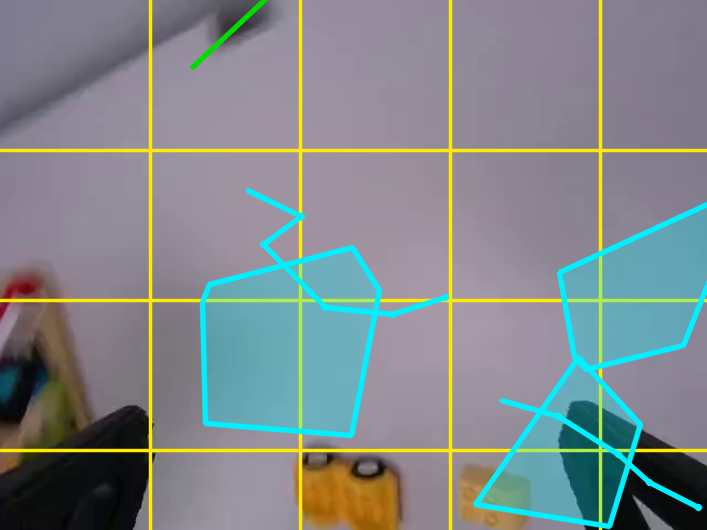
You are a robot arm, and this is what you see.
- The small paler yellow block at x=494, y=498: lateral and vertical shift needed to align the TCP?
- 9.9 centimeters to the right, then 21.0 centimeters down
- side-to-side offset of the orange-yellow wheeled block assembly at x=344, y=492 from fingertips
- 1.0 centimeters to the left
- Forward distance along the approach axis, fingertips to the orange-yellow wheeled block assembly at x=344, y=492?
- 17.3 centimeters
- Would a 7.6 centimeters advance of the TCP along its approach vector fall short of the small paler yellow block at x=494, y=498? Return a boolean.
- true
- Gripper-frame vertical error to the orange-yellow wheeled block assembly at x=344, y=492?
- 25.3 centimeters down
